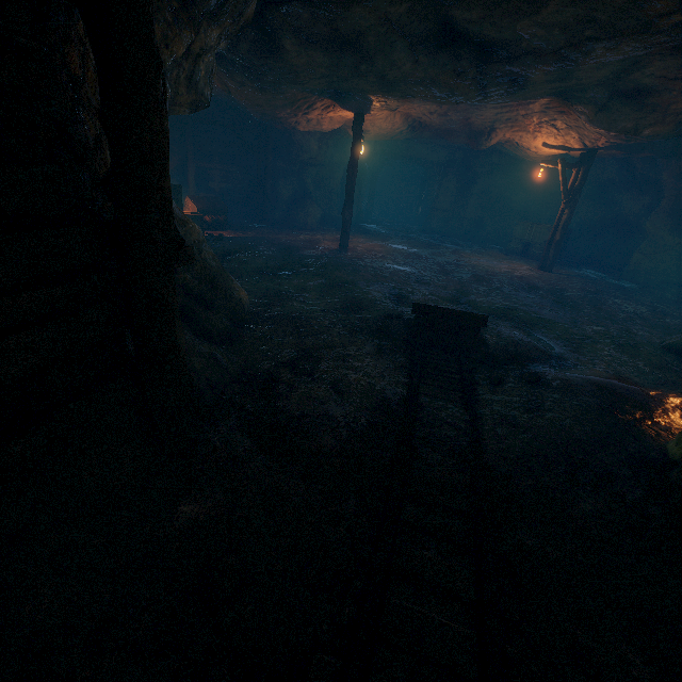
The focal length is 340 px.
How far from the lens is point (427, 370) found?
16.7ft

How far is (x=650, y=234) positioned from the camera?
14.4 m

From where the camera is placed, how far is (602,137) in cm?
1123

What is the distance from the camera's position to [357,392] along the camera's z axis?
13.8 feet

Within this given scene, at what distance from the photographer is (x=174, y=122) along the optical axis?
15.0 m

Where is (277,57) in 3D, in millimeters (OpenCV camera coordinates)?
(-1326, -5937, 7129)

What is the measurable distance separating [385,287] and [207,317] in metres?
5.36

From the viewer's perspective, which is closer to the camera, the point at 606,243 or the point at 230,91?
the point at 230,91

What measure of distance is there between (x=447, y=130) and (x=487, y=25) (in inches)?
419

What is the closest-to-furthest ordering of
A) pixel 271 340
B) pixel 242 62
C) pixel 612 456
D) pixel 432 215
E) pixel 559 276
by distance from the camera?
1. pixel 612 456
2. pixel 271 340
3. pixel 242 62
4. pixel 559 276
5. pixel 432 215

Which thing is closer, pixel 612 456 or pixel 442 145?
pixel 612 456

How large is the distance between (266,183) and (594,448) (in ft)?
55.8

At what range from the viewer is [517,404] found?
14.9ft

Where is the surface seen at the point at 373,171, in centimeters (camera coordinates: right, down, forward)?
(247, -1290, 2588)

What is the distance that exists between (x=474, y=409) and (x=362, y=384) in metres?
1.39

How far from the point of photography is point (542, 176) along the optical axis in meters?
19.5

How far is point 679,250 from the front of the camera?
13938mm

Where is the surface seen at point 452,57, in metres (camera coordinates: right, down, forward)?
(2.10, -5.35, 6.42)

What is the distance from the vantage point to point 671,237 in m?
13.9

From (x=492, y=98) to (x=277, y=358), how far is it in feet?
27.0

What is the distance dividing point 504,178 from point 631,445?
21.2 meters

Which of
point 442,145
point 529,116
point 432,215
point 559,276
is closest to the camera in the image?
point 529,116
